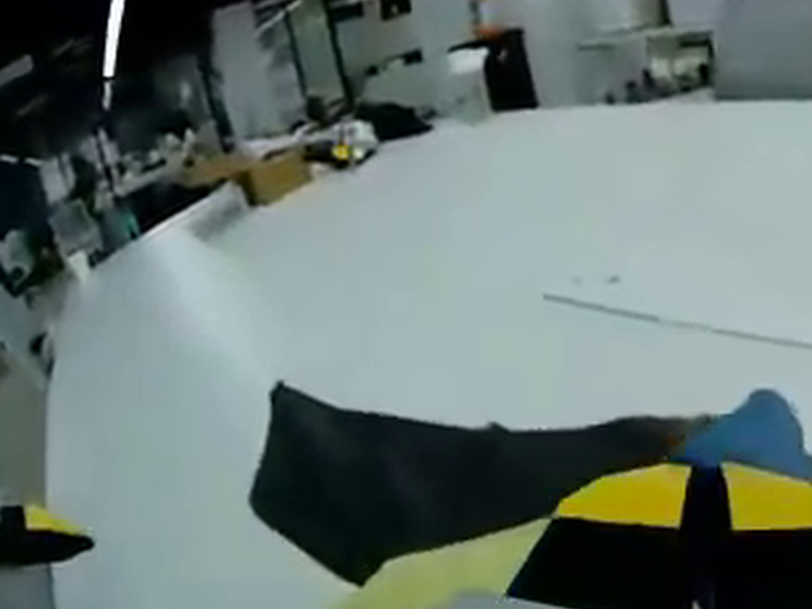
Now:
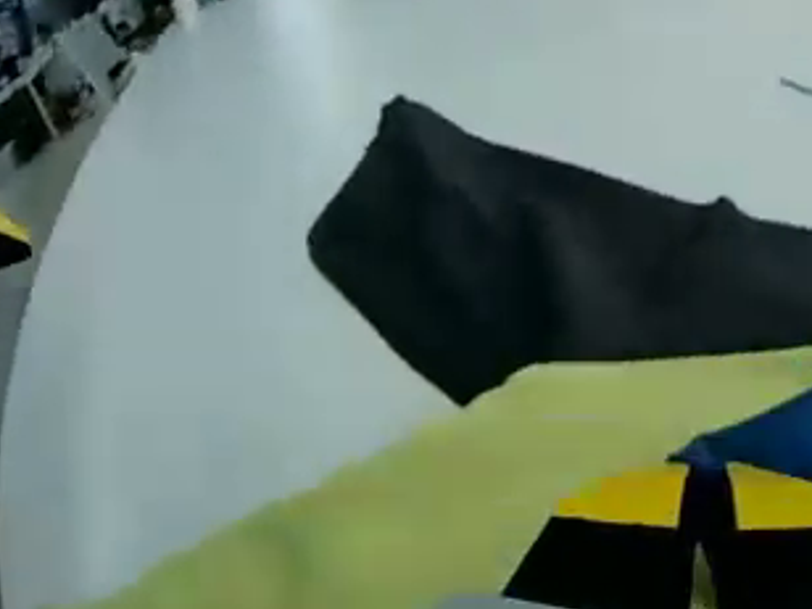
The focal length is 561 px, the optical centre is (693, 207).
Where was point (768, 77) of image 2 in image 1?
[535, 294]
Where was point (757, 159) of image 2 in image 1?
[525, 374]
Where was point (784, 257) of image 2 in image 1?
[532, 456]
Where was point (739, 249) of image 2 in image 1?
[504, 457]
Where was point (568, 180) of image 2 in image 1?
[399, 429]
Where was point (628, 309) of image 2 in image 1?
[442, 512]
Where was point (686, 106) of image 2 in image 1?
[476, 341]
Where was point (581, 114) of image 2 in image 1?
[405, 366]
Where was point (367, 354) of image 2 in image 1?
[308, 568]
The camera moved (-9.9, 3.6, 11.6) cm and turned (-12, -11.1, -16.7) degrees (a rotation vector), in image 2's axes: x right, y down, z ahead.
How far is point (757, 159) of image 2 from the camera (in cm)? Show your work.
Match in image 1: (525, 374)
Lens distortion: too large to triangulate
Estimated depth ≈ 29.4 cm
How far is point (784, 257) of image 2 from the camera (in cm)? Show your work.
Match in image 1: (532, 456)
Lens distortion: too large to triangulate
Estimated depth ≈ 22.0 cm
